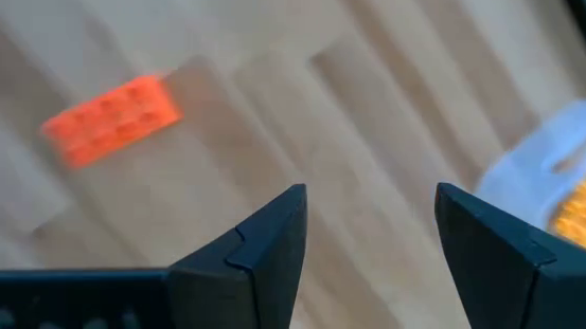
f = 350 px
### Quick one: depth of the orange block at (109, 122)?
200 mm.

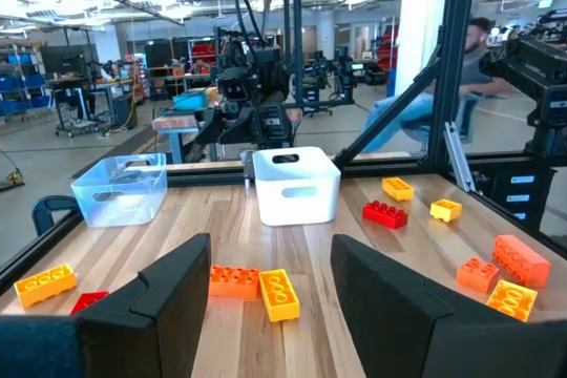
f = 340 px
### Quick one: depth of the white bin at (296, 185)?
536 mm.

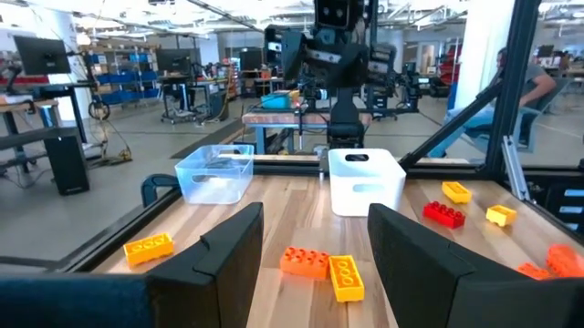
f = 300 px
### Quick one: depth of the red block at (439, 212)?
531 mm.

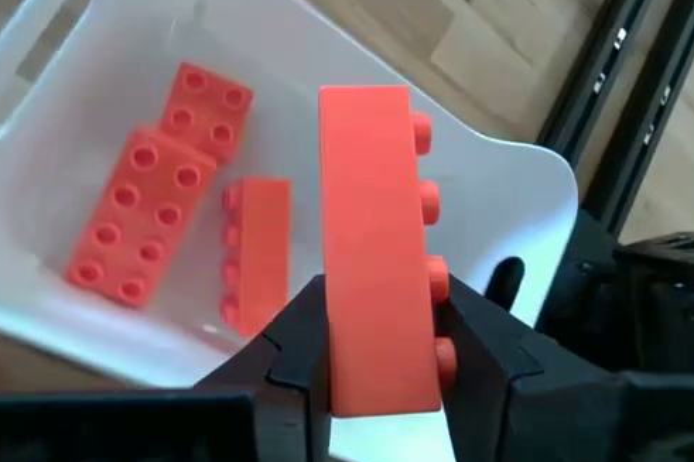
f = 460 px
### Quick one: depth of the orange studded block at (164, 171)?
170 mm.

